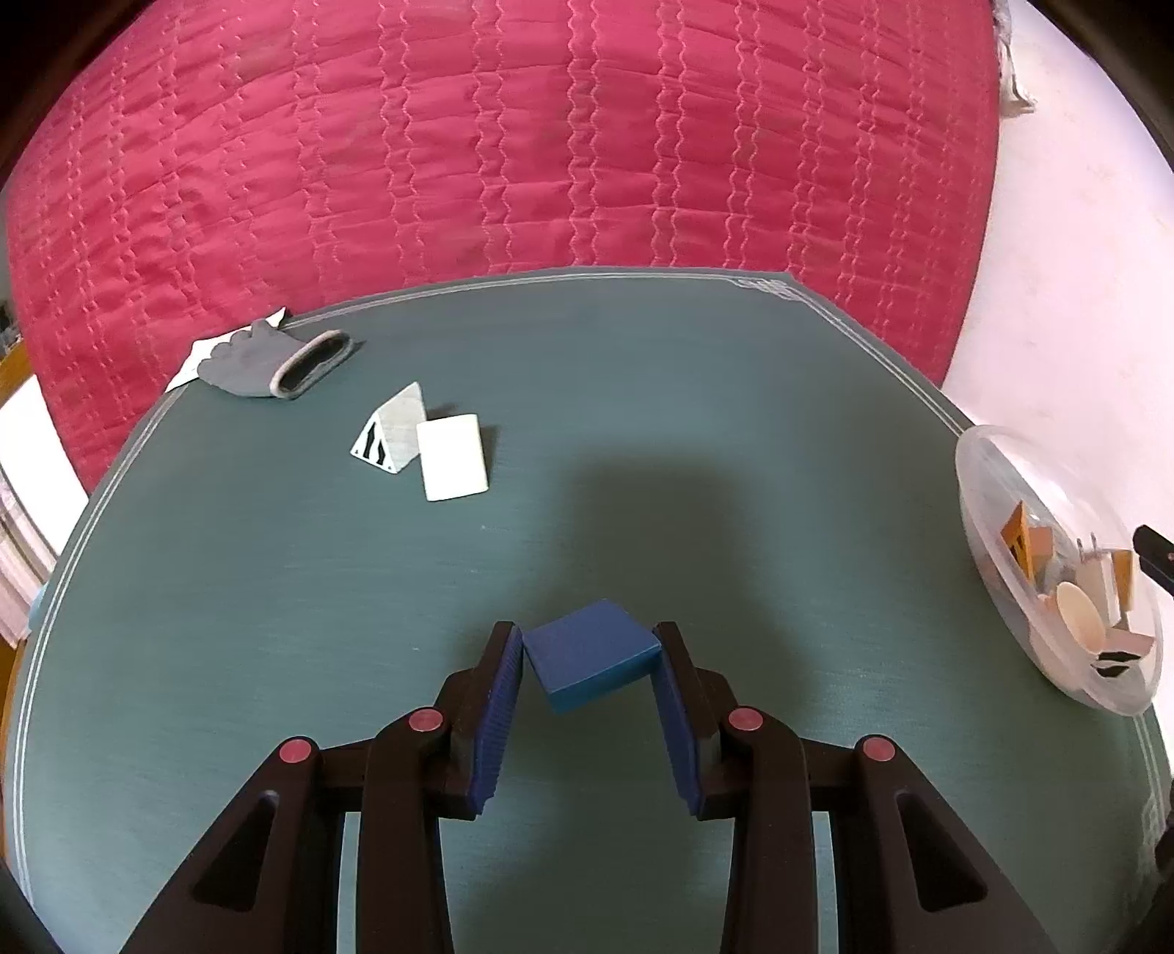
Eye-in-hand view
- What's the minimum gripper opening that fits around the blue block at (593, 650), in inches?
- around 1.2in
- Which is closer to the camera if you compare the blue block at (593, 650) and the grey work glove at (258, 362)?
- the blue block
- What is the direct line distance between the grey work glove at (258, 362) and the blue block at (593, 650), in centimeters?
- around 37.9cm
